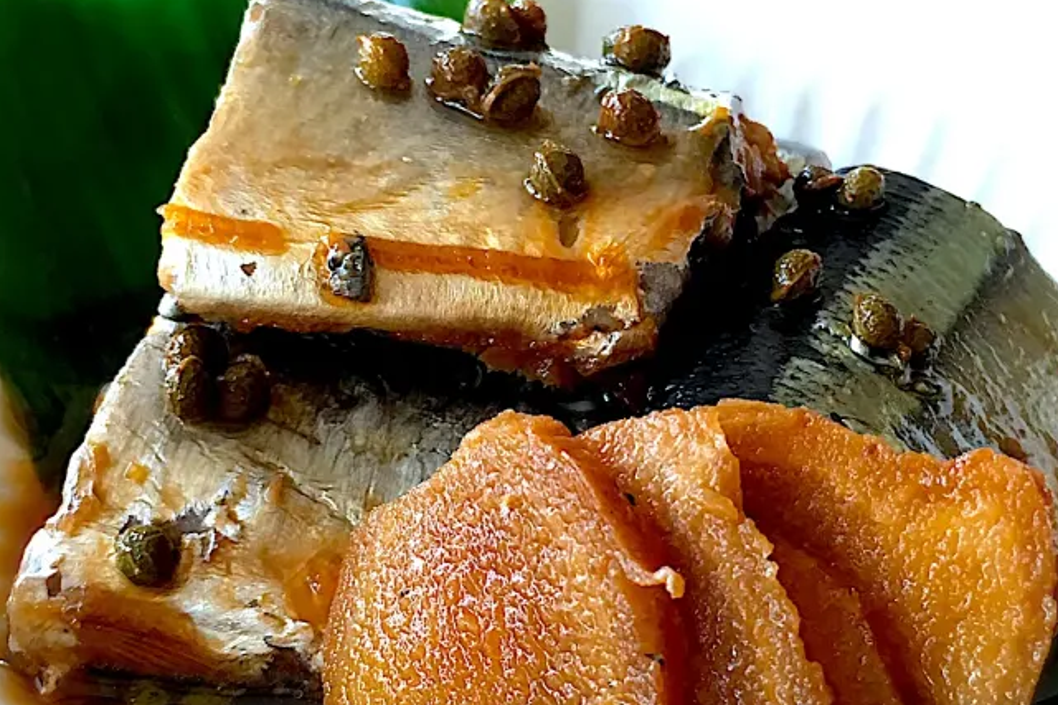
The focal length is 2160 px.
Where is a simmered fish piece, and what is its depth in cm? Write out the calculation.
Position in the image: (448, 187)
Edge pixels: (190, 162), (769, 187)
Size in pixels = sqrt((769 - 190)^2 + (187 - 162)^2) = 580 px
Actual size: about 4.9 cm
Depth = focal length * actual size / size in pixels = 2160 * 4.9 / 580 = 18.2 cm
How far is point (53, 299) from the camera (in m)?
0.211
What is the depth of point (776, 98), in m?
0.240
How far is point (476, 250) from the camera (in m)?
0.179
